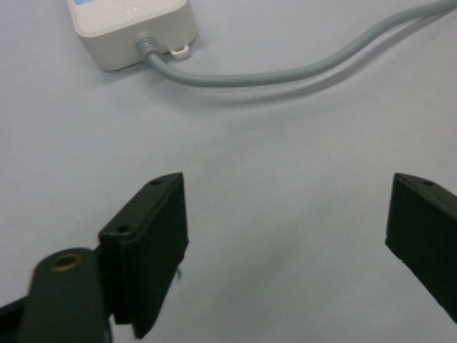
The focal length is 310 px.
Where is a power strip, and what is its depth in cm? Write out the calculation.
Pixel: (110, 20)
Endpoints: (79, 35), (196, 35)
Size in pixels = 196 − 79 = 117 px
Real size ≈ 6.9 cm
Depth = focal length × real size / size in pixels = 310 × 6.9 / 117 = 18.3 cm
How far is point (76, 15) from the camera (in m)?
0.188
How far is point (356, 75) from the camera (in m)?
0.196
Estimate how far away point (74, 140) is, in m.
0.180
